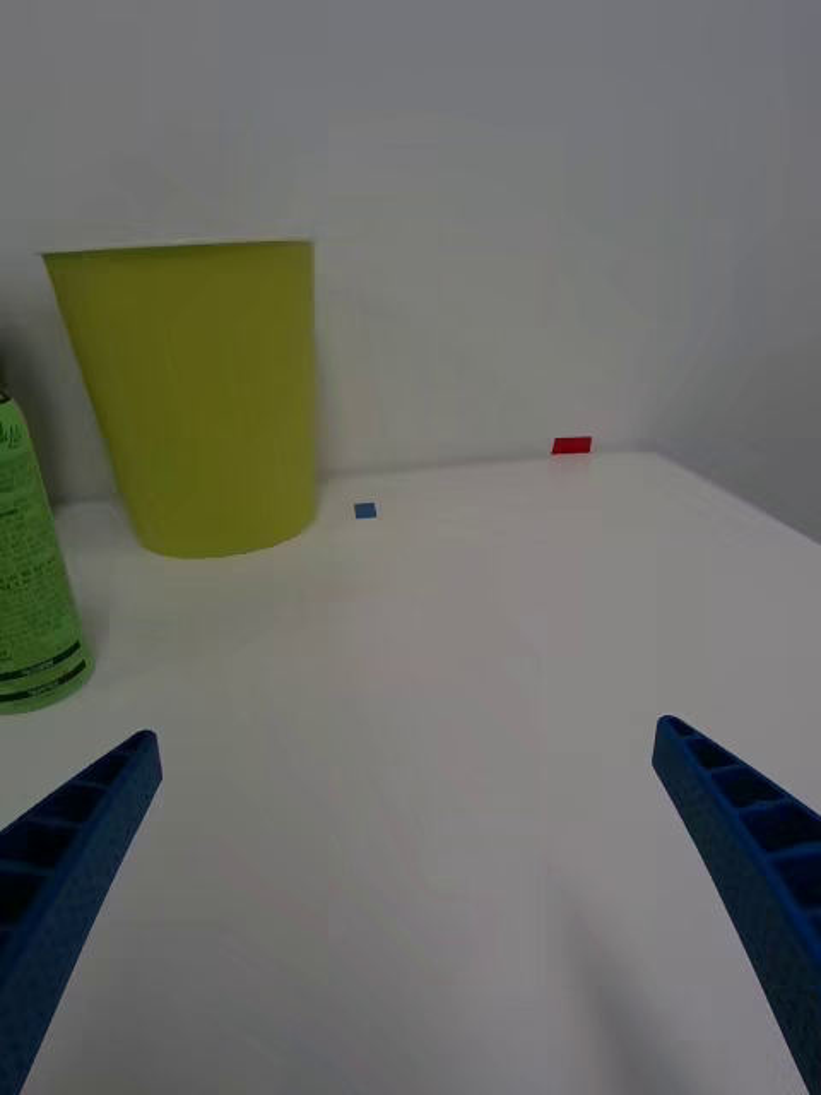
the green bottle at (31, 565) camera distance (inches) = 13.2
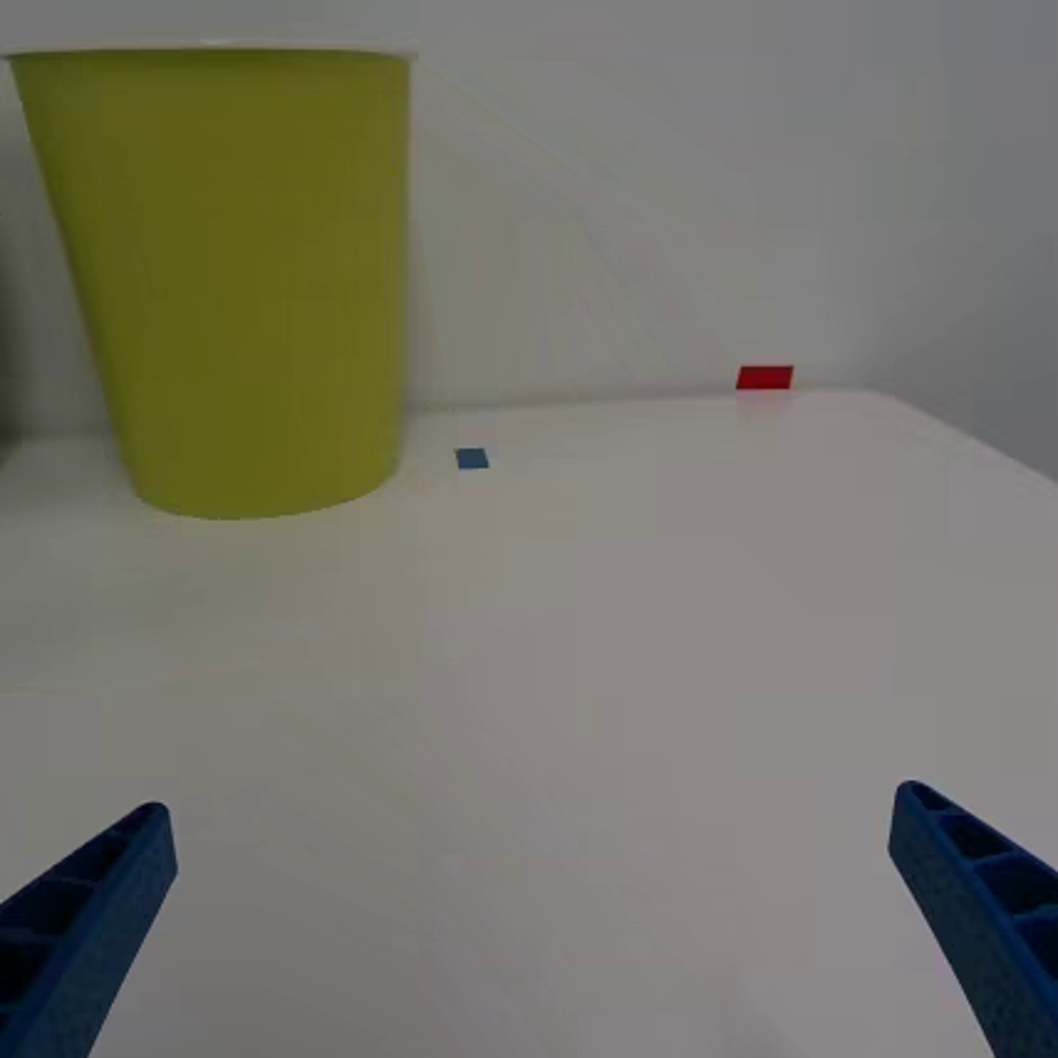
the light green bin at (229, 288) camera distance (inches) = 18.3
